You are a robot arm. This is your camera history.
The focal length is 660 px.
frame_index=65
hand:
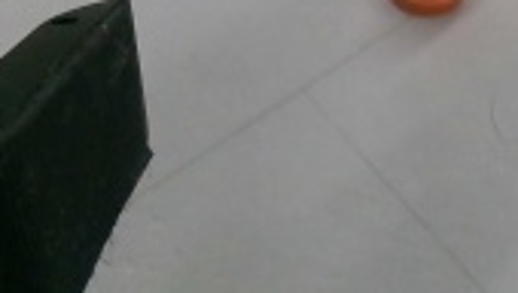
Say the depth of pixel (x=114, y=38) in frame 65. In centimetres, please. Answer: 9.9
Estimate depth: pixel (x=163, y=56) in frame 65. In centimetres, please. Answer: 20.0
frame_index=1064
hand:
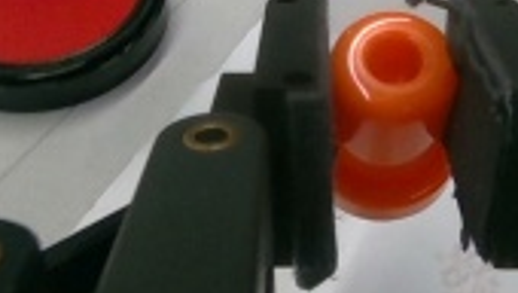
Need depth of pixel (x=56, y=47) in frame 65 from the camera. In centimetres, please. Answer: 9.1
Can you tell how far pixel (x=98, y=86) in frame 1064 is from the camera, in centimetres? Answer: 17.8
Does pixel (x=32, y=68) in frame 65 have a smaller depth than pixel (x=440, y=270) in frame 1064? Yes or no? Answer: Yes
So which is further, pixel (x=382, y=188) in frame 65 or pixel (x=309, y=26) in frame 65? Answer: pixel (x=309, y=26) in frame 65
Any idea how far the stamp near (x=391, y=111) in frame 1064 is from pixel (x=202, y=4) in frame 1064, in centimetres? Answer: 12.8
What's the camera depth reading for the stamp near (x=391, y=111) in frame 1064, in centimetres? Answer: 8.2
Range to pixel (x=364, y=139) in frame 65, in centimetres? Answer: 18.0
